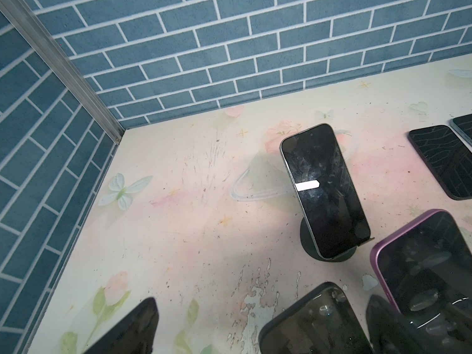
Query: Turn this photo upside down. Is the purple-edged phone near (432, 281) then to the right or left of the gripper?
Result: left
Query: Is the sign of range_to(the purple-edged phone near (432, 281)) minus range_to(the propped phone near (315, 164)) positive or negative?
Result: negative
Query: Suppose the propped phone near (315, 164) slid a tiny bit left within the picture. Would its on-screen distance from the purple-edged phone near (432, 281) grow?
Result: yes
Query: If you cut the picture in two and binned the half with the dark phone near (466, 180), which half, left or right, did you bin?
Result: right
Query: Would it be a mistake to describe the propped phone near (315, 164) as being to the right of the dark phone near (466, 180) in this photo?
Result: yes
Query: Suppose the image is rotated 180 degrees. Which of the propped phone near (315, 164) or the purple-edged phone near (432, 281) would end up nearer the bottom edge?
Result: the propped phone
